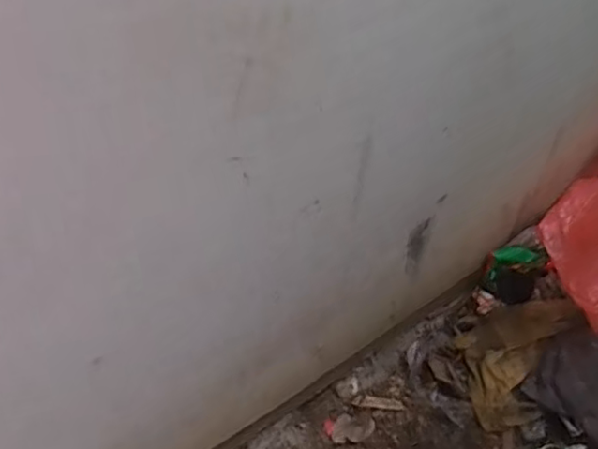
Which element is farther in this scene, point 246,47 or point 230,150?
point 230,150

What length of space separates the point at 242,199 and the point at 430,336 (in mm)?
643

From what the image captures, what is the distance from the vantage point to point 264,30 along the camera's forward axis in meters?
0.515

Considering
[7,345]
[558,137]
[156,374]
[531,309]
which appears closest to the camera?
[7,345]

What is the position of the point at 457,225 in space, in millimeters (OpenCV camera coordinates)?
(245, 2, 968)

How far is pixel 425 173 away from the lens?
816 millimetres

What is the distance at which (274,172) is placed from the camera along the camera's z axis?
62.5 cm

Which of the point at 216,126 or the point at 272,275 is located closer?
the point at 216,126

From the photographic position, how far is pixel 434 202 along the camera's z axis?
0.883 meters

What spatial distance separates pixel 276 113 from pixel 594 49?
1.816 feet

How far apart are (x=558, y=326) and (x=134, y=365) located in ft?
2.438

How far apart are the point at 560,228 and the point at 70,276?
76.0cm

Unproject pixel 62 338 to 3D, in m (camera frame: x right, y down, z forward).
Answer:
(-0.214, 0.104, 0.589)

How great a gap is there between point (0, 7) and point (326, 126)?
327 mm

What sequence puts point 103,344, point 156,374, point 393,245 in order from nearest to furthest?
point 103,344 < point 156,374 < point 393,245

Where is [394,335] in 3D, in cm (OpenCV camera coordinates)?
(17.0, 19.7, 111.9)

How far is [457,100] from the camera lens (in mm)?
756

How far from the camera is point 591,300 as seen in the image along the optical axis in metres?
1.003

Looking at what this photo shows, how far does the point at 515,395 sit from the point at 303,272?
53.0 cm

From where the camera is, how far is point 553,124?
0.942 metres

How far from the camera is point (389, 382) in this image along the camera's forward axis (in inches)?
43.57

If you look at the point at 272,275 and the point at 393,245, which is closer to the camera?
the point at 272,275

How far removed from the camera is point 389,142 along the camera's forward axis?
2.361 ft
